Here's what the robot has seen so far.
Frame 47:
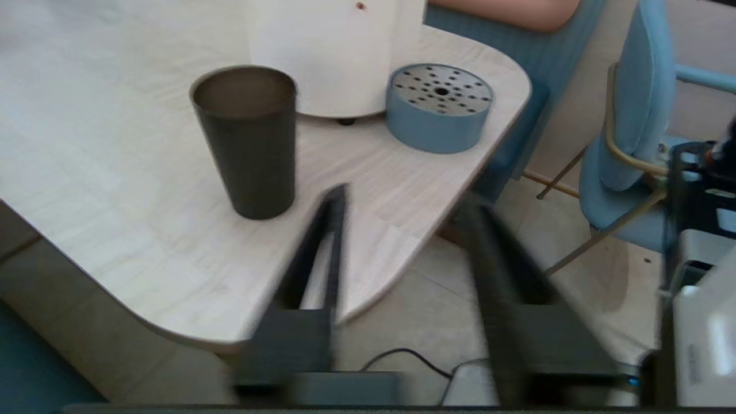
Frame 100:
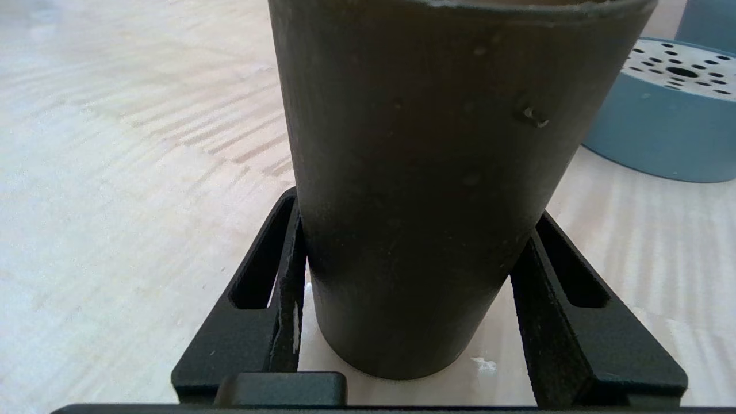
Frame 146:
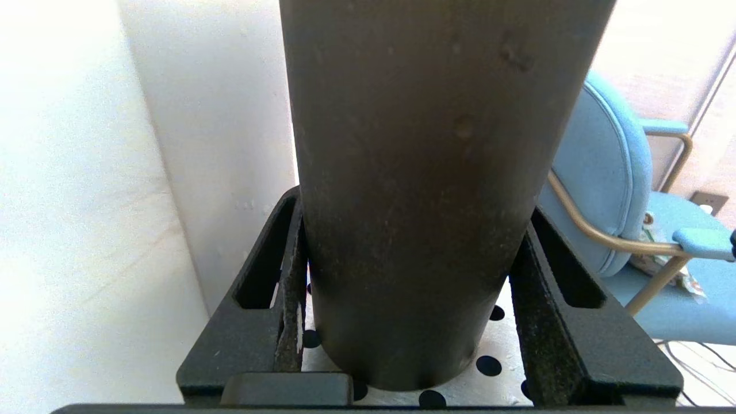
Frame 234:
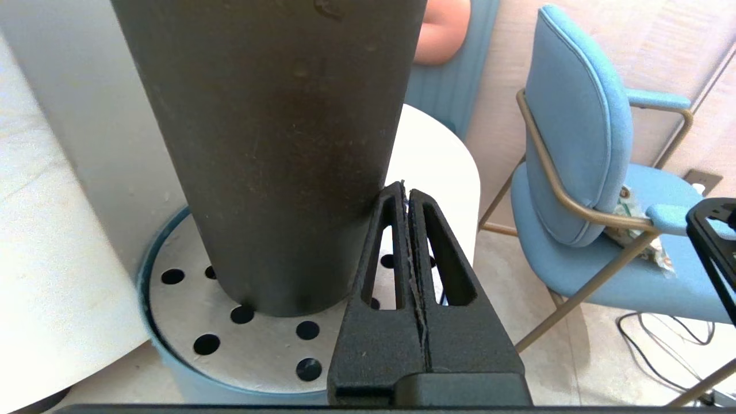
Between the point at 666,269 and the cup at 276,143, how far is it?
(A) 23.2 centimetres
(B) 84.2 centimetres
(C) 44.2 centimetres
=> (B)
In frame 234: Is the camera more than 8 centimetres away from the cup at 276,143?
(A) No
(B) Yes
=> (B)
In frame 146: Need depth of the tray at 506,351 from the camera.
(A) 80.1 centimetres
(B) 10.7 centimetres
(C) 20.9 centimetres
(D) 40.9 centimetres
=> (B)
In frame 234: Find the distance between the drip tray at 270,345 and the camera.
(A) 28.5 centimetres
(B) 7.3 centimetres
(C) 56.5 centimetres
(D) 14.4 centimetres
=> (D)
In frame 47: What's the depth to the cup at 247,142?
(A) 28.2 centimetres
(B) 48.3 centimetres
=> (A)
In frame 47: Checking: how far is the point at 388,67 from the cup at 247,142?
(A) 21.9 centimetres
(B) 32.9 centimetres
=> (A)
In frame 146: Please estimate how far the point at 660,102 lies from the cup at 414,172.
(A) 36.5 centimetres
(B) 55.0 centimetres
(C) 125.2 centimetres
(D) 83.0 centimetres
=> (C)
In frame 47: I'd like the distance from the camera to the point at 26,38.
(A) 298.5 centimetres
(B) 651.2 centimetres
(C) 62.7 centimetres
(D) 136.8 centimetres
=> (C)
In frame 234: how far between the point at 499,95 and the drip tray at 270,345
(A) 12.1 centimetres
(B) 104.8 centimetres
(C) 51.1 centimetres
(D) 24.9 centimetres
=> (B)
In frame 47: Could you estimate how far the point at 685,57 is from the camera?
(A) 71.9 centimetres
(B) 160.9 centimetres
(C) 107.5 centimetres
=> (C)
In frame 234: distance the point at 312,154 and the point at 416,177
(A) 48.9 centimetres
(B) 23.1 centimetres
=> (B)
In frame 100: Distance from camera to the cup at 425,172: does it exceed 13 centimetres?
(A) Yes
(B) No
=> (B)
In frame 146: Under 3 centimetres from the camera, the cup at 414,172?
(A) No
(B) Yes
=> (A)
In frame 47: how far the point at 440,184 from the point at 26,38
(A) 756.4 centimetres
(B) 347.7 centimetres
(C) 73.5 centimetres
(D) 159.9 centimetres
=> (C)
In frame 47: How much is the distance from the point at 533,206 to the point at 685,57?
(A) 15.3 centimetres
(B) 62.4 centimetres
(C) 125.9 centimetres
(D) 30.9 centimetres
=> (B)
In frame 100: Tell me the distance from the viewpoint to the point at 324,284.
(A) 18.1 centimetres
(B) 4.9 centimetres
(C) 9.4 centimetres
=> (C)
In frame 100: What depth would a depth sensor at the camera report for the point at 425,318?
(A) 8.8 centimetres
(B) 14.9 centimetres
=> (A)
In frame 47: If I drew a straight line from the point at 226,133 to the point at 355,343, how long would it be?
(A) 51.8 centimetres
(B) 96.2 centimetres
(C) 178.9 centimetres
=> (B)
